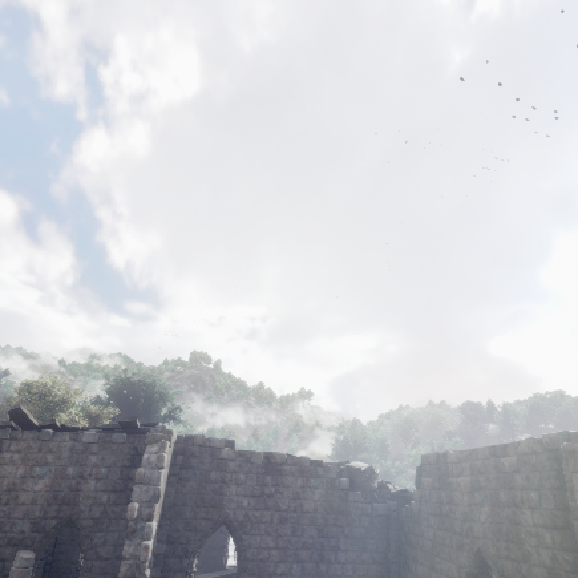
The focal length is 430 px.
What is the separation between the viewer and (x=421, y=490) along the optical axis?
15009 mm

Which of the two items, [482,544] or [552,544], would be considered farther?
[482,544]

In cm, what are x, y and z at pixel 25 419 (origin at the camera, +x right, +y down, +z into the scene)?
(-964, 487, 1532)

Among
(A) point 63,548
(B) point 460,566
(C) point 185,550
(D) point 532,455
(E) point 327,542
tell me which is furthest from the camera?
(A) point 63,548

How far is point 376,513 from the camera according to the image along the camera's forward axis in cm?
1643

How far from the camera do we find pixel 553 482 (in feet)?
32.2

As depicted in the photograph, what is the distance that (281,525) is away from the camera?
1557cm

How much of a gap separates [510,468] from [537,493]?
3.07 ft

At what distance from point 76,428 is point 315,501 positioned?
9.56m

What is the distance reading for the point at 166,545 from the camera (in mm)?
14443

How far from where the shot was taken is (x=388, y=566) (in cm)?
1570

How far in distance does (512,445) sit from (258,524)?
31.1 feet

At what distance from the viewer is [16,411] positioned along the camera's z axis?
15.0 metres

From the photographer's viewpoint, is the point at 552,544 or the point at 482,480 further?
the point at 482,480

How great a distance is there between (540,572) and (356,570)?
7836 millimetres

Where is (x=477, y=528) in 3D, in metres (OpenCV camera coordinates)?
(5.42, 6.95, 11.88)

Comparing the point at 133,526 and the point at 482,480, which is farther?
the point at 482,480

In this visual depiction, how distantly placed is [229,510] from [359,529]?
5171 millimetres

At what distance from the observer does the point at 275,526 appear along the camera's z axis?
1552 cm

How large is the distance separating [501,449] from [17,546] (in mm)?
15442

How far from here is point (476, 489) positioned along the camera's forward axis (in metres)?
12.2

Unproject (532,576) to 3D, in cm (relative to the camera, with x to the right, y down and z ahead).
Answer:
(585, 697, 989)

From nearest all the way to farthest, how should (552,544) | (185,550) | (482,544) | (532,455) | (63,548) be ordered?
(552,544)
(532,455)
(482,544)
(185,550)
(63,548)
